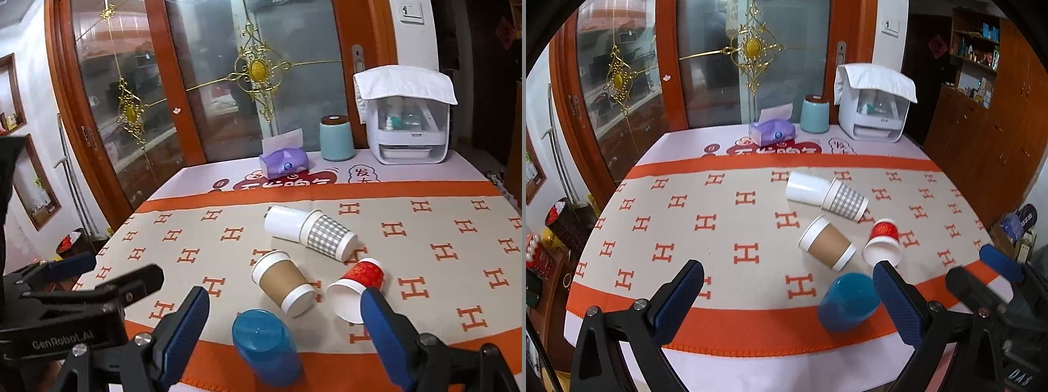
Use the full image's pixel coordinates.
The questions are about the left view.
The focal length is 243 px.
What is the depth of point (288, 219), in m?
0.449
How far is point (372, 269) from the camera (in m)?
0.317
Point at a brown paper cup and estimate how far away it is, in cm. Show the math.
Position in the image: (284, 283)
Endpoints: (262, 257), (305, 312)
Span in pixels = √((305 − 262)² + (312 − 257)²) = 70 px
True span ≈ 10.3 cm
Distance from the camera = focal length × true span / span in pixels = 243 × 10.3 / 70 = 35.8 cm
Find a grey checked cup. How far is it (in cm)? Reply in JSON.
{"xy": [327, 233], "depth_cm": 39.4}
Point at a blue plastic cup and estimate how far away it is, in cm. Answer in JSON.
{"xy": [266, 348], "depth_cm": 20.9}
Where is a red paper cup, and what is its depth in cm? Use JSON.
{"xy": [357, 283], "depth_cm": 29.1}
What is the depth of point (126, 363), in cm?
6.1
